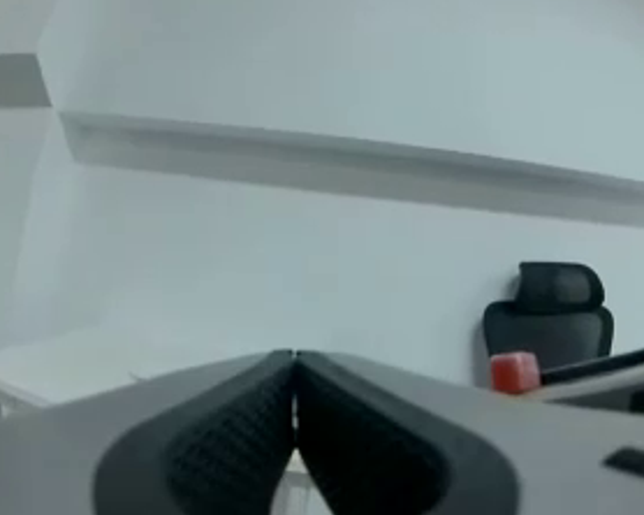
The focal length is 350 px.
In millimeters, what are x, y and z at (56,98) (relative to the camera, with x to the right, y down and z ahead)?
(-949, -525, 958)

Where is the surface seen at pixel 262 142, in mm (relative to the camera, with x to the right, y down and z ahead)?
(-210, -404, 1177)

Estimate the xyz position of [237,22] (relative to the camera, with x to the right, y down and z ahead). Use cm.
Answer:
(-29.6, -81.7, 102.0)

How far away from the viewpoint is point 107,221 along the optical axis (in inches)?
45.27

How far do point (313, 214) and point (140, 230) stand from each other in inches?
24.60

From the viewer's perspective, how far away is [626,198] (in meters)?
1.275

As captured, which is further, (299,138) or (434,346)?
(434,346)

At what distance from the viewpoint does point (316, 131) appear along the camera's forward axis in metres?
1.035

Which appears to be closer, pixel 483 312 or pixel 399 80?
pixel 399 80

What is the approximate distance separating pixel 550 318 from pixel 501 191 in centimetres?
49.2

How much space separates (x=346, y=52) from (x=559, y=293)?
3.657ft

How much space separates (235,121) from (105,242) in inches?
25.87

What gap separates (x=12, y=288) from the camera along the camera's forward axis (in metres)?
0.943

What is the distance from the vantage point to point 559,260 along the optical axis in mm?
1251

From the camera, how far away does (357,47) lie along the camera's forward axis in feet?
3.435

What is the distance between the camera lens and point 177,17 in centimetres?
100.5

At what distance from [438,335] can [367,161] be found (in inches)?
26.19

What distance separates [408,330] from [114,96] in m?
1.302

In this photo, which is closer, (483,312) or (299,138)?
(299,138)

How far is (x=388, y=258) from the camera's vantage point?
121.1 cm

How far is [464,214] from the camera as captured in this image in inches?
48.31
